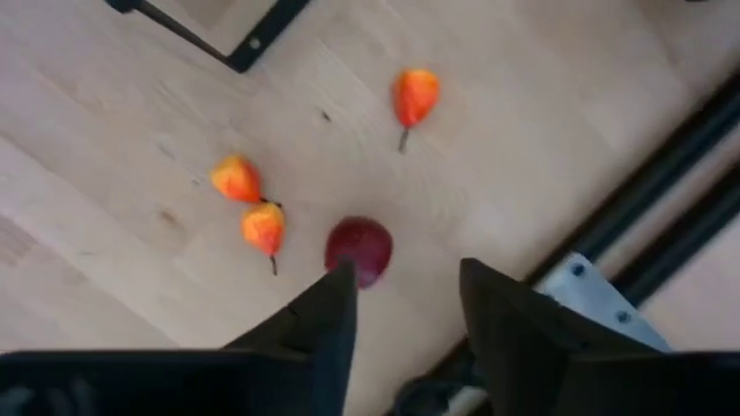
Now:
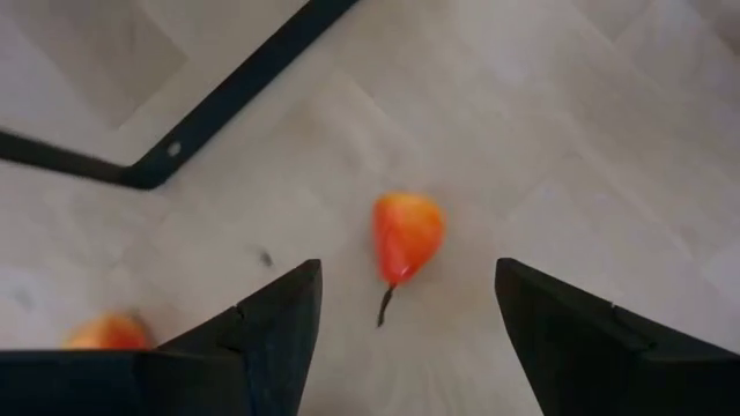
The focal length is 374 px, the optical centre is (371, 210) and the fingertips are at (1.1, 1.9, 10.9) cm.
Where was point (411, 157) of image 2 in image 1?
[416, 46]
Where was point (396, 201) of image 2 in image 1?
[411, 77]
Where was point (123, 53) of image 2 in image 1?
out of view
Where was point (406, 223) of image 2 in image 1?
[418, 89]
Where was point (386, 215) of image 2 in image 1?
[405, 86]
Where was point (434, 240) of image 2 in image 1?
[434, 99]
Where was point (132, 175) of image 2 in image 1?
[231, 60]
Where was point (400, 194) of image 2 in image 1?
[414, 72]
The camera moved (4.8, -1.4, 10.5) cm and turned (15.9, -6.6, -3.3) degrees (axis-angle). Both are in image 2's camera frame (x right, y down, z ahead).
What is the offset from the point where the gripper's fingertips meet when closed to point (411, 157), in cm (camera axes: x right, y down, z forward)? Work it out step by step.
In image 1: (416, 46)
Lens distortion: small
Without the rotation = (416, 46) rotated by (-15.9, 6.6, 3.3) degrees = (462, 161)
Disparity in x = 462 - 411 = 51 px
Pixels from centre = 462 - 371 = 91 px
Depth = (focal length * move right - pixels from centre * move ahead) / disparity = (374 * 4.8 - 91 * 10.5) / 51 = (1795.2 - 955.5) / 51 = 839.7 / 51 = 16.5 cm
Right of the camera = (x - centre x) * depth / focal length = (411 - 371) * 16.5 / 374 = 1.8 cm
Down from the camera = (y - centre y) * depth / focal length = (157 - 210) * 16.5 / 374 = -2.3 cm
Offset = (right, down, depth) - fingertips = (1.8, -2.3, 16.5) - (1.1, 1.9, 10.9) = (0.7, -4.2, 5.6) cm
Is that point where the fingertips would close? no
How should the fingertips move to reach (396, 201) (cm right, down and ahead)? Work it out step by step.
In image 1: (411, 77)
Lens distortion: small
Without the rotation = (411, 77) rotated by (-15.9, 6.6, 3.3) degrees = (457, 188)
Disparity in x = 457 - 396 = 61 px
Pixels from centre = 457 - 371 = 86 px
Depth = (focal length * move right - pixels from centre * move ahead) / disparity = (374 * 4.8 - 86 * 10.5) / 61 = (1795.2 - 903) / 61 = 892.2 / 61 = 14.6 cm
Right of the camera = (x - centre x) * depth / focal length = (396 - 371) * 14.6 / 374 = 1.0 cm
Down from the camera = (y - centre y) * depth / focal length = (201 - 210) * 14.6 / 374 = -0.4 cm
Offset = (right, down, depth) - fingertips = (1.0, -0.4, 14.6) - (1.1, 1.9, 10.9) = (-0.1, -2.3, 3.7) cm
Is that point where the fingertips would close? no
